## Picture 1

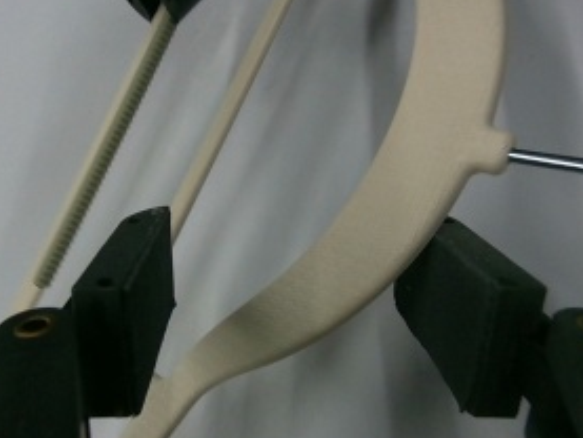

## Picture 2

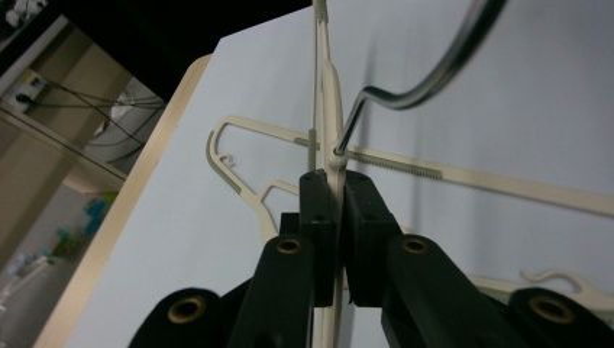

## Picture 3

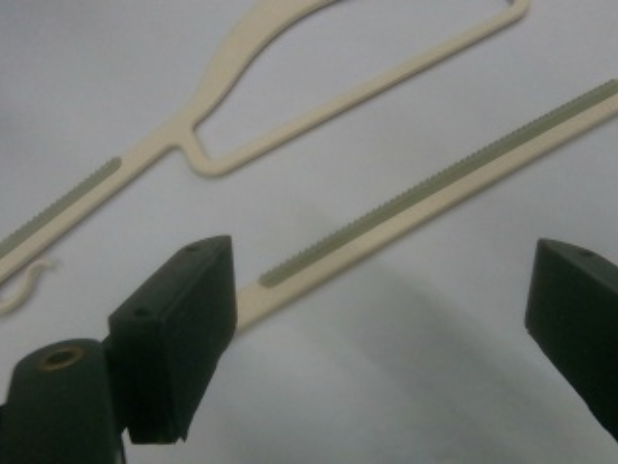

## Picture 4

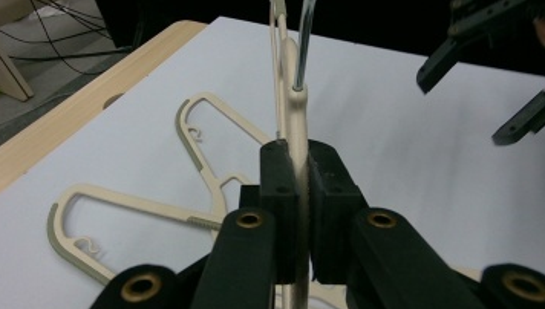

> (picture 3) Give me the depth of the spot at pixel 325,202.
From where the picture was taken, the spot at pixel 325,202 is about 15.3 centimeters away.
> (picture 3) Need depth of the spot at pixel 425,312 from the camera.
The spot at pixel 425,312 appears at a camera distance of 13.4 centimeters.
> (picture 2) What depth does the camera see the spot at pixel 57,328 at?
The depth of the spot at pixel 57,328 is 38.8 centimeters.
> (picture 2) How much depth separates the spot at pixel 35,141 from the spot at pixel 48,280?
The distance from the camera to the spot at pixel 48,280 minus the distance to the spot at pixel 35,141 comes out to 31.2 centimeters.
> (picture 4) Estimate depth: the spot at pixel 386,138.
The z-distance from the camera to the spot at pixel 386,138 is 37.6 centimeters.
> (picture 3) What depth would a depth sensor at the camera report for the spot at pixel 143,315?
The spot at pixel 143,315 is at a depth of 6.7 centimeters.
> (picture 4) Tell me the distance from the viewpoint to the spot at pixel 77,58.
The range from the camera to the spot at pixel 77,58 is 176.1 centimeters.
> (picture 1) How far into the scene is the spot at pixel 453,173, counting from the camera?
Along the camera's viewing axis, the spot at pixel 453,173 is 8.6 centimeters out.
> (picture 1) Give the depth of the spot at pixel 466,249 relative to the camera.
Relative to the camera, the spot at pixel 466,249 sits at a depth of 8.1 centimeters.
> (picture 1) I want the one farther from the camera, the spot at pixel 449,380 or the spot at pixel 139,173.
Checking the spot at pixel 449,380 against the spot at pixel 139,173, the farther from the camera turns out to be the spot at pixel 139,173.
